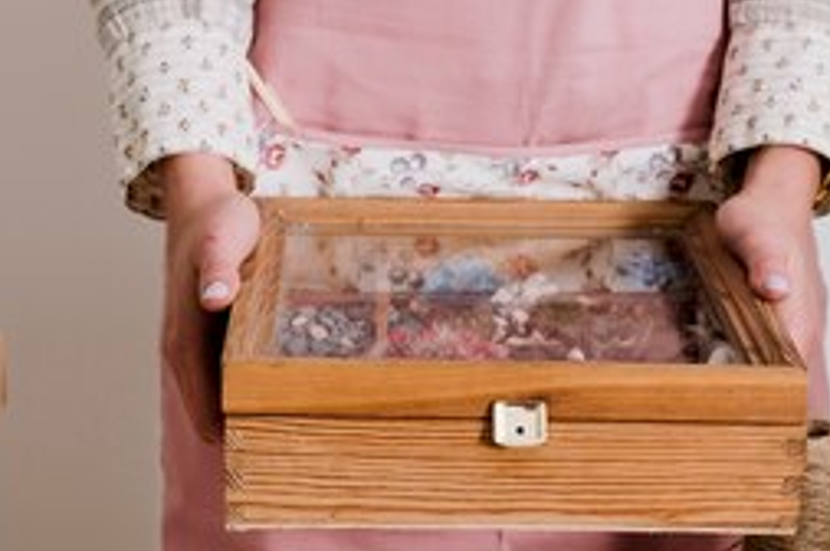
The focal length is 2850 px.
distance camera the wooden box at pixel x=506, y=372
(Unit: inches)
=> 46.4
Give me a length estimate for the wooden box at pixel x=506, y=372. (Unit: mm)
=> 240
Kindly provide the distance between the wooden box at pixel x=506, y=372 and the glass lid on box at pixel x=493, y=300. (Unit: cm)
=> 13.4
